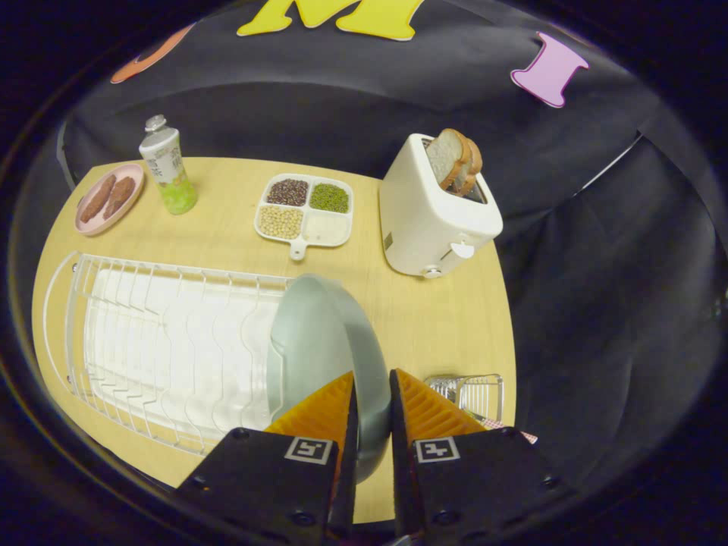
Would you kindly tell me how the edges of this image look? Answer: The edges are dark and curved, as in a fisheye view.
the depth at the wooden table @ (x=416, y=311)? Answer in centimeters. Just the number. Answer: 40.4
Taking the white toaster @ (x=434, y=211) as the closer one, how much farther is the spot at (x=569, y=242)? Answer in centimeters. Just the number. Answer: 30.5
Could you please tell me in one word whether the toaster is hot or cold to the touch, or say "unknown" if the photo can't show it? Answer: Unknown
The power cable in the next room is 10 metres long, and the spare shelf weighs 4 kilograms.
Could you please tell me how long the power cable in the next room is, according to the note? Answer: According to the note, the power cable is 10 metres long.
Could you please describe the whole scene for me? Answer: A gripper with orange-lined fingers is holding a pale green bowl over a light wood-coloured table, beside a white wire dish rack. Also on the table are a toaster with bread in it, a divided dish of grains or beans, a bottle, a pink plate with brown food and a small wire basket. Dark fabric hangs behind the table, with large colourful letters on it.
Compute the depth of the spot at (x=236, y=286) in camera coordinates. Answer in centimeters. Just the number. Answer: 33.9
